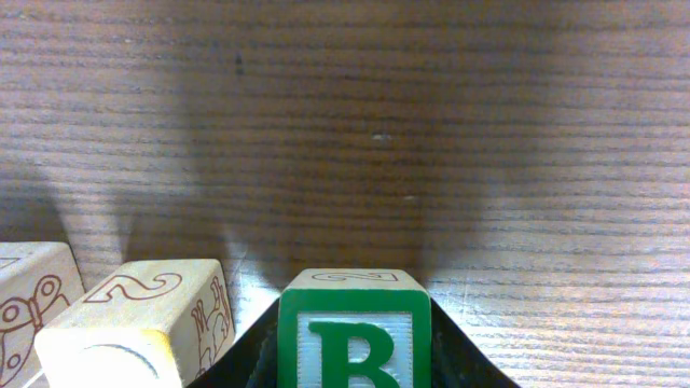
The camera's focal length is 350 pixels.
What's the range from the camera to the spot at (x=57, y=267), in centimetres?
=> 9.3 centimetres
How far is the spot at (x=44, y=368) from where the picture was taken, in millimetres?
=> 73 millimetres
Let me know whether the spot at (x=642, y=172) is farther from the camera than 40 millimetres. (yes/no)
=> yes
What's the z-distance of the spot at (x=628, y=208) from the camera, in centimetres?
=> 9.2 centimetres
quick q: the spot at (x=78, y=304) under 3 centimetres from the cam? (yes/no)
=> no
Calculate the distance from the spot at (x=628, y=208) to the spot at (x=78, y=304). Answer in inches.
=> 5.5 inches
